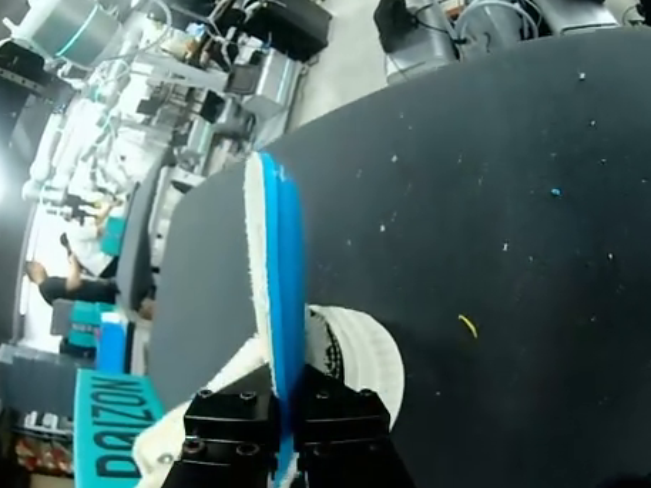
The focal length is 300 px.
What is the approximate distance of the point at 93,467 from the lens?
7.17 inches

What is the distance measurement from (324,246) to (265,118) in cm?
192.7

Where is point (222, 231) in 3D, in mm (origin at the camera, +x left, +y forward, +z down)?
(121, 344, -16)

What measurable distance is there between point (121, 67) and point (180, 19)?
2.338ft

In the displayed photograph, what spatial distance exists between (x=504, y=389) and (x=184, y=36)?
8.998 feet

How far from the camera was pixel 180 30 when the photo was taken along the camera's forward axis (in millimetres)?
1627

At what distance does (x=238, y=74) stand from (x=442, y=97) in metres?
1.865

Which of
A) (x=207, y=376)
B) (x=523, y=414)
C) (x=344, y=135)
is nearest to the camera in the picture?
(x=523, y=414)

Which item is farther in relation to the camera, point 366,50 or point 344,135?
point 366,50

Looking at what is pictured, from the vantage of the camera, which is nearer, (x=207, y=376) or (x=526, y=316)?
(x=526, y=316)

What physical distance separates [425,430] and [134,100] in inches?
155.80

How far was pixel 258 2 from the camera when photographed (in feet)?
4.631

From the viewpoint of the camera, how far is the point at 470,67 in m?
0.142

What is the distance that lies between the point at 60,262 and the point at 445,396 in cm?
514.4

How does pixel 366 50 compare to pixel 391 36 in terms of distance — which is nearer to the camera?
pixel 391 36

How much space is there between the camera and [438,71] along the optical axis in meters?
0.160

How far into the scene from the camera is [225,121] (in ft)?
6.549

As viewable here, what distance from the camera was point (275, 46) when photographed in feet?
5.749

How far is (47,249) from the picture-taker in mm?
3135

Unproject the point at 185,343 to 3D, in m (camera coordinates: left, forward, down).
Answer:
(0.187, 0.361, 0.136)

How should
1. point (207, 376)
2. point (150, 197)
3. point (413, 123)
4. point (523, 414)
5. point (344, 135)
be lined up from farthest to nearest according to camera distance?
point (150, 197)
point (207, 376)
point (344, 135)
point (413, 123)
point (523, 414)

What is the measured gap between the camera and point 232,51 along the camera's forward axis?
2.131 meters

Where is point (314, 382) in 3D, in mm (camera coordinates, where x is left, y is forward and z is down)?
(3, 91, 45)
